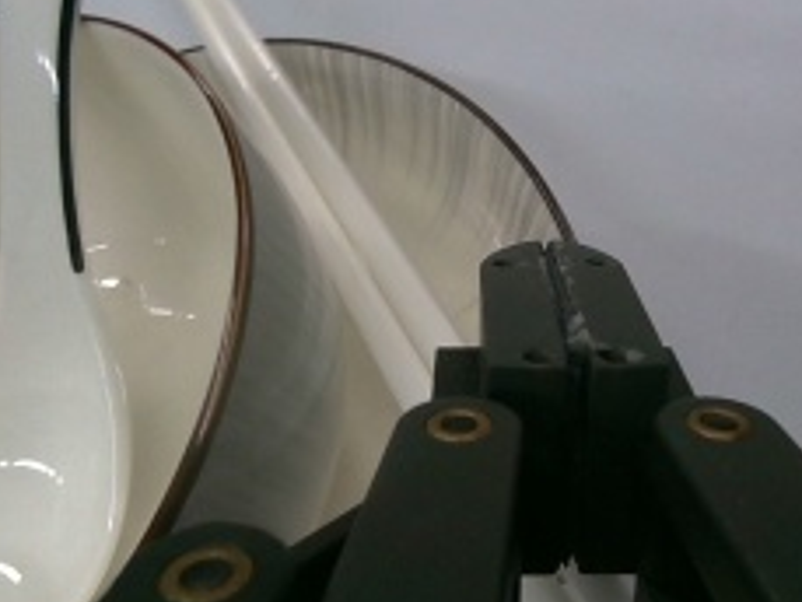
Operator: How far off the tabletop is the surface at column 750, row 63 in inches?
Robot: Roughly 0 in.
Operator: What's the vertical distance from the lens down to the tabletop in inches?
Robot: Roughly 5 in.
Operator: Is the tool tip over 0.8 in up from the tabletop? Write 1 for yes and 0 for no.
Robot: 1.
